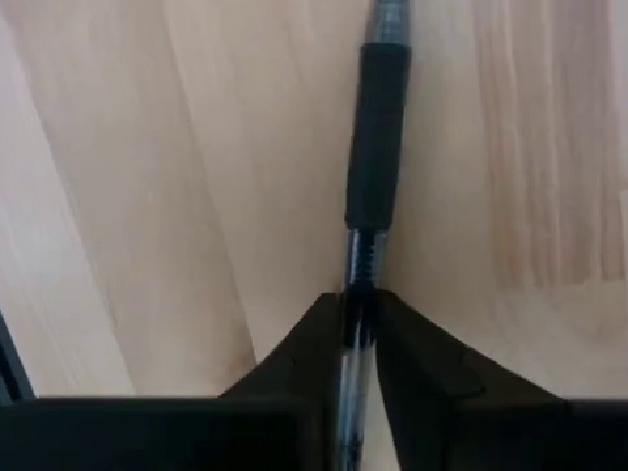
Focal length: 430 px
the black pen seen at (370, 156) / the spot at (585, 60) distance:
3.8 centimeters
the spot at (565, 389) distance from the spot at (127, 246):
10.2 centimeters
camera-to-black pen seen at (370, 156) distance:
7.9 centimeters
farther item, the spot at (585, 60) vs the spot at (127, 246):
The spot at (127, 246)
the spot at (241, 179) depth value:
8.7 centimeters
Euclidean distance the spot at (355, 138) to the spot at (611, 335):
6.4 centimeters
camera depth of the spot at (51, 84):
8.7 centimeters
